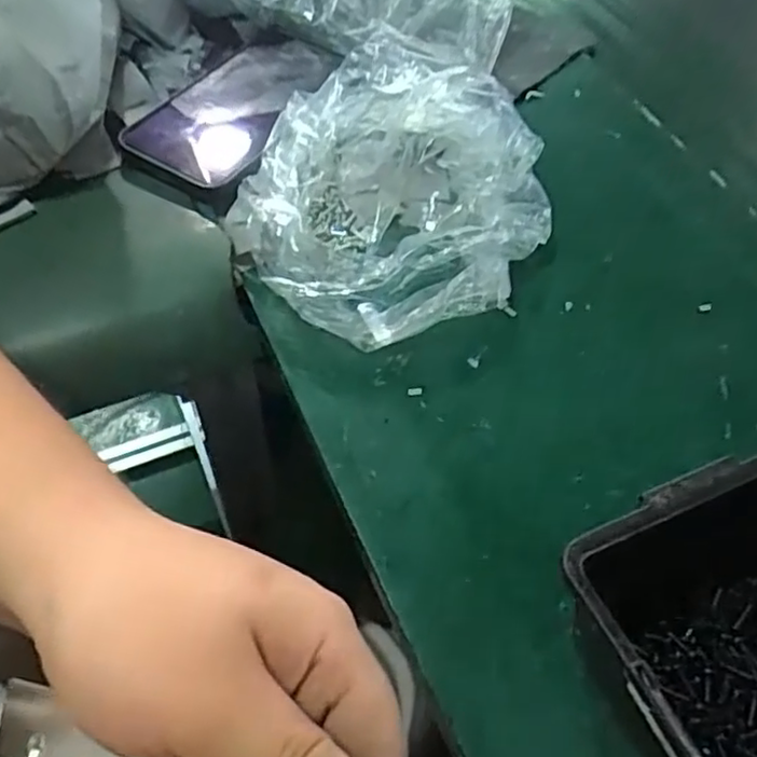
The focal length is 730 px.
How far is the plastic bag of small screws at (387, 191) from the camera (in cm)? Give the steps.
Endpoints: (488, 71), (321, 328)
True size ≈ 15.7 cm
Size in pixels = √((488 - 321)² + (328 - 71)²) = 306 px
Depth = focal length · true size / size in pixels = 730 · 15.7 / 306 = 37.5 cm
